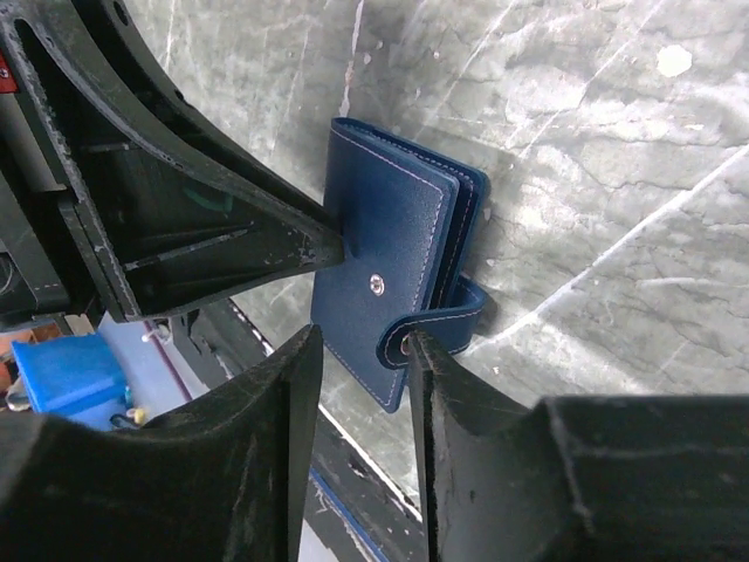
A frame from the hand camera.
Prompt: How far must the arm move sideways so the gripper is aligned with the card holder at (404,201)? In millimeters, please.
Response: Right 10 mm.

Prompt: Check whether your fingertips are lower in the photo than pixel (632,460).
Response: No.

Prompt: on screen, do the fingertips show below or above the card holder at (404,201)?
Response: Below.

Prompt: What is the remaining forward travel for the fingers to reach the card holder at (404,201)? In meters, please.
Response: Approximately 0.041 m.

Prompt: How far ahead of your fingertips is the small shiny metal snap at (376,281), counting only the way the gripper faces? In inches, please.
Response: Approximately 1.4 in.

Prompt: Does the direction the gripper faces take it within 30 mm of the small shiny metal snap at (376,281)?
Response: Yes.

